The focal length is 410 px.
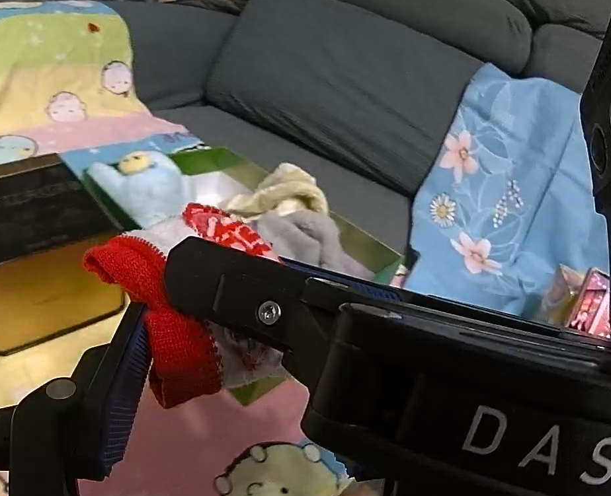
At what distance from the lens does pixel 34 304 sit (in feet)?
0.80

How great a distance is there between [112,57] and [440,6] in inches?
29.08

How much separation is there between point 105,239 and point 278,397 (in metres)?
0.18

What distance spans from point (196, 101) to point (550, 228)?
0.84m

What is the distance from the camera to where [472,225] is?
0.73 meters

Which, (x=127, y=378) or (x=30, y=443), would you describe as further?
(x=127, y=378)

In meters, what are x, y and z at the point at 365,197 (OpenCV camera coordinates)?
(0.106, -0.086, 0.709)

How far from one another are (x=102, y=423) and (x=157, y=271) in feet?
0.15

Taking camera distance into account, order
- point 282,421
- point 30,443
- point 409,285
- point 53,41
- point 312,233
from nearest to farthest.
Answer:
point 30,443, point 282,421, point 312,233, point 409,285, point 53,41

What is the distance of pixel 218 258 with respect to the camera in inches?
3.70

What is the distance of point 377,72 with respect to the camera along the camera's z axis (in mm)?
765

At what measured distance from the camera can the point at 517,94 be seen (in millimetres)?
686

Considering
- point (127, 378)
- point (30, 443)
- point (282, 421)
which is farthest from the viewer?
point (282, 421)

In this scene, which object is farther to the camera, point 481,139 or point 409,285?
point 481,139

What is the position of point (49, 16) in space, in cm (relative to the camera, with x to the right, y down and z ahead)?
(-44.4, -41.3, 53.3)

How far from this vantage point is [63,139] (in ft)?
1.72

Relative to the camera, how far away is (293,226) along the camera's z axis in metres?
0.33

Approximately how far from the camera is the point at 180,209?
0.38 m

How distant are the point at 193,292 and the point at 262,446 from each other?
8.35 inches

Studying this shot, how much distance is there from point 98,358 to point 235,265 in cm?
3.8

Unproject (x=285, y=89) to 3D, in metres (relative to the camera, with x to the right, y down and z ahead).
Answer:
(-0.035, -0.328, 0.802)

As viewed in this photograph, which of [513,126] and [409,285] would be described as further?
[513,126]

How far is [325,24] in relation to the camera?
808 millimetres
